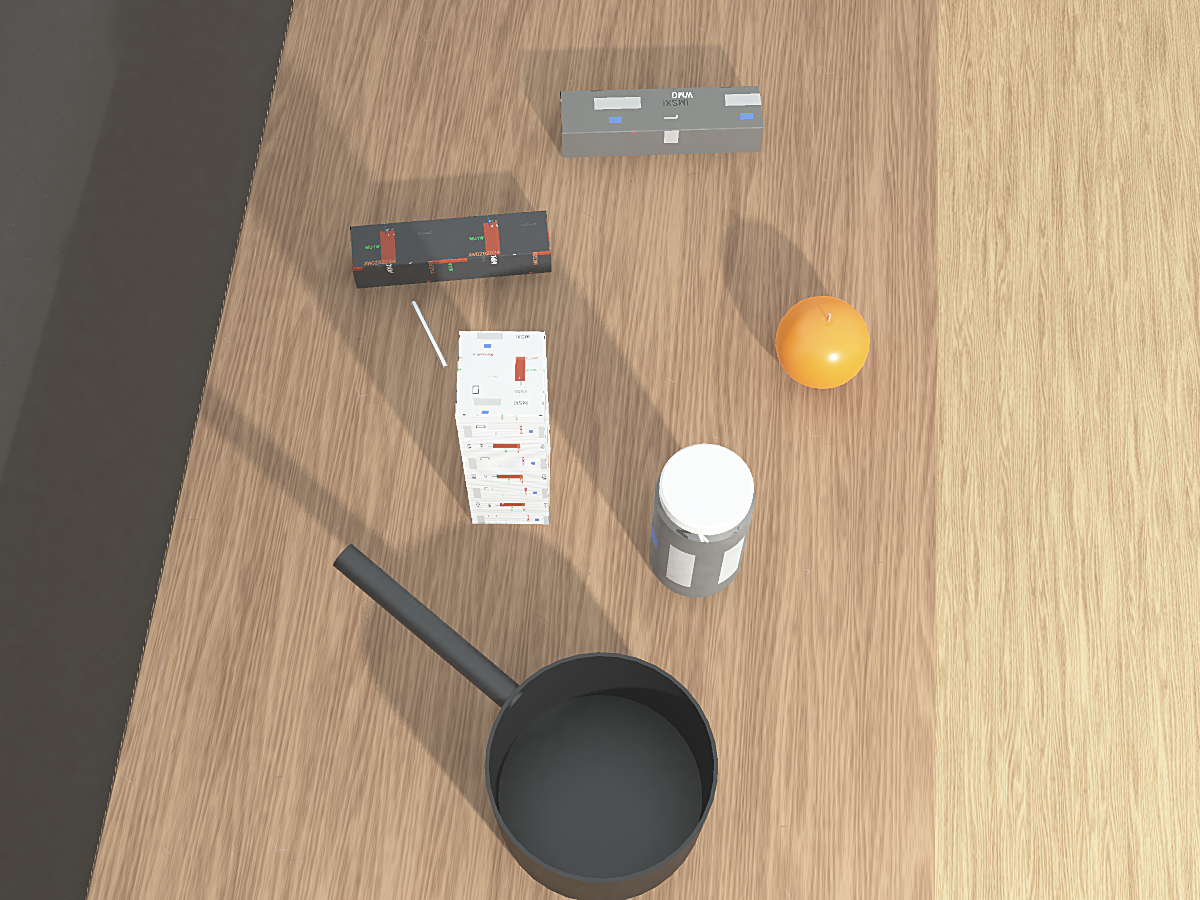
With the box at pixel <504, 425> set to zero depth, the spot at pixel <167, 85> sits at 0.73 m.
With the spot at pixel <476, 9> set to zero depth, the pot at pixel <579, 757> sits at -0.33 m.
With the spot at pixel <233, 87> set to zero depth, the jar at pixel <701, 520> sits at -1.00 m.
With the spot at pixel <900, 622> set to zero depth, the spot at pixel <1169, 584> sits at 0.75 m.
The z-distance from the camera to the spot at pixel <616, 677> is 1.23 m.
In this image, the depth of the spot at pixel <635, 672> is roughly 1.21 m.
